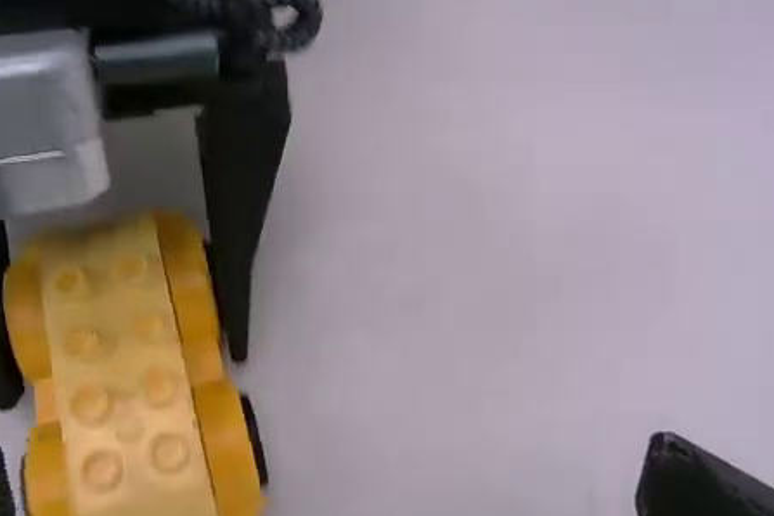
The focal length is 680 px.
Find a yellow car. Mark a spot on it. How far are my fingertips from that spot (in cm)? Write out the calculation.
Where the fingertips would meet: pixel (322, 476), depth ≈ 9.5 cm
Yellow car: pixel (120, 393), depth ≈ 16.4 cm
Ahead = object depth − fingertip depth = 16.4 − 9.5 = 6.9 cm
Right of the fingertips ≈ -4.8 cm
Down from the fingertips ≈ 0.5 cm
Straight-line distance = √(ahead² + right² + down²) = √(6.9² + (-4.8)² + 0.5²) = 8.4 cm
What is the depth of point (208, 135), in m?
0.159
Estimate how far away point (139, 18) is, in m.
0.136
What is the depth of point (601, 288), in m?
0.232
